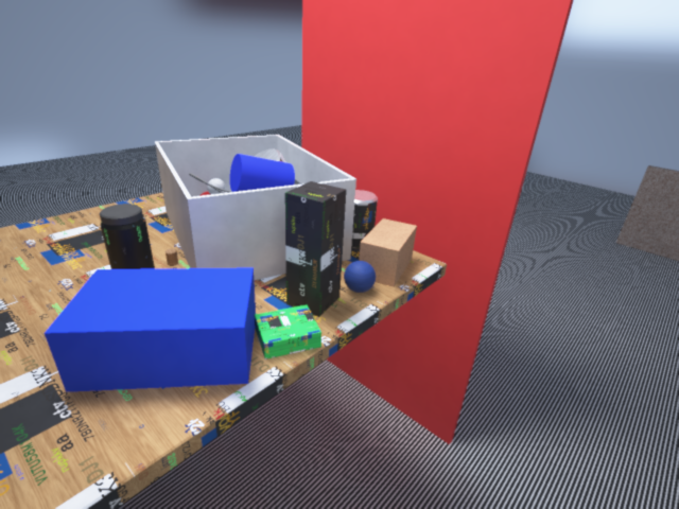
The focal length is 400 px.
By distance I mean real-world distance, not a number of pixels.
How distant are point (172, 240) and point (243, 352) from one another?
0.47 metres

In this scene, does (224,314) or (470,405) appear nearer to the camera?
(224,314)

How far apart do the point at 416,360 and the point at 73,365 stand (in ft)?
3.70

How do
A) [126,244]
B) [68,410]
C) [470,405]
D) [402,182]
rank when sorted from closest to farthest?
1. [68,410]
2. [126,244]
3. [402,182]
4. [470,405]

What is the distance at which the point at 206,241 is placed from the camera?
658 mm

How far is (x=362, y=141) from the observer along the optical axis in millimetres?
1263

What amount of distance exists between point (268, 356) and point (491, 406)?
1337mm

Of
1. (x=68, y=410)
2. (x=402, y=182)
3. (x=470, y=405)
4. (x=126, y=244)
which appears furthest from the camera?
(x=470, y=405)

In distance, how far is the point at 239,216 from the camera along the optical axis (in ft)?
2.19

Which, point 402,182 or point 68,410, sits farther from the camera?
point 402,182

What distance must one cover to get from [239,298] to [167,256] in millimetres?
307

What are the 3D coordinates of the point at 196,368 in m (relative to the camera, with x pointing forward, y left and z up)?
(0.494, 0.175, -0.140)

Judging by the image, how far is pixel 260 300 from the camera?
0.68m

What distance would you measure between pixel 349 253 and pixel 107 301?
447mm

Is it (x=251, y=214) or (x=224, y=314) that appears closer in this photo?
(x=224, y=314)

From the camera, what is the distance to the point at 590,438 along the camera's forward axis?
1.49m

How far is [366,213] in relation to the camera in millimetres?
831

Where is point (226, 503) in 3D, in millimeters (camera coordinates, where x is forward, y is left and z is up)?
(1214, 341, -752)

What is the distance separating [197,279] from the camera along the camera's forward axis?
55.9cm

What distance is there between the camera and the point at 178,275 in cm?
56.6

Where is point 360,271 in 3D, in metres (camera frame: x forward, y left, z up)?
(0.684, -0.035, -0.030)

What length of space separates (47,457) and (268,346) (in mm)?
259

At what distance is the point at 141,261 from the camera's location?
65.6 centimetres
